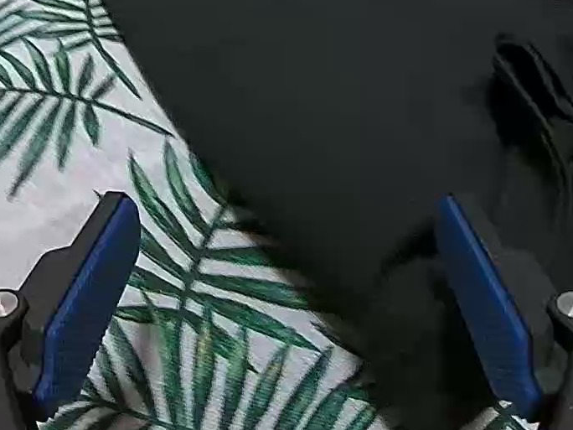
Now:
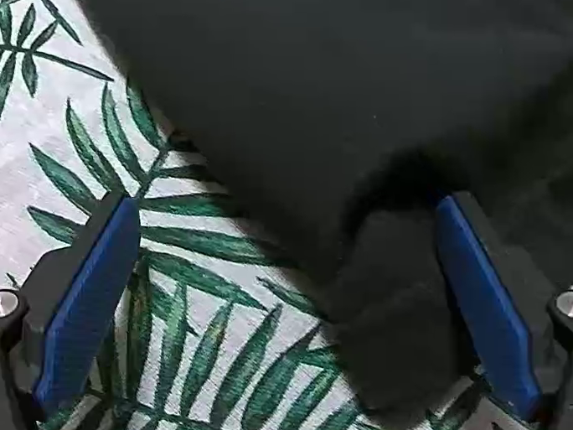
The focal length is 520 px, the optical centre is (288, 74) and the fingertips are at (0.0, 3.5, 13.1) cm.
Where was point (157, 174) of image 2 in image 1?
[219, 227]
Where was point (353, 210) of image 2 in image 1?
[392, 257]
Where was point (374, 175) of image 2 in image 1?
[420, 233]
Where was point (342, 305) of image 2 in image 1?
[376, 340]
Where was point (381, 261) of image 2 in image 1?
[409, 298]
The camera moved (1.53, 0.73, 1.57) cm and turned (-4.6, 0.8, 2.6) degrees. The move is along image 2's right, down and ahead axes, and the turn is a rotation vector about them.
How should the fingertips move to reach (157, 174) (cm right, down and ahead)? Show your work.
Match in image 1: (219, 227)
Lens distortion: small
Without the rotation = (219, 227) rotated by (4.6, -0.8, -2.6) degrees = (219, 186)
Disparity in x = 219 - 157 = 62 px
Pixels from centre = 219 - 288 = -69 px
Depth = (focal length * move right - pixels from centre * move ahead) / disparity = (520 * 1.53 - (-69) * 1.57) / 62 = (795.6 - (-108.33)) / 62 = 903.93 / 62 = 14.6 cm
Right of the camera: about -3.8 cm
Down from the camera: about 2.9 cm
Offset = (right, down, depth) - fingertips = (-3.8, 2.9, 14.6) - (0.0, 3.5, 13.1) = (-3.8, -0.6, 1.5) cm
Between the fingers? no
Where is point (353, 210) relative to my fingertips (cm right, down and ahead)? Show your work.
Match in image 1: (392, 257)
Lens distortion: too large to triangulate
Depth by eye: about 11.9 cm
Right of the camera = (x - centre x) * depth / focal length = (353 - 288) * 11.9 / 520 = 1.5 cm
Down from the camera = (y - centre y) * depth / focal length = (210 - 74) * 11.9 / 520 = 3.1 cm
Offset = (right, down, depth) - fingertips = (1.5, 3.1, 11.9) - (0.0, 3.5, 13.1) = (1.5, -0.4, -1.2) cm
Between the fingers? yes
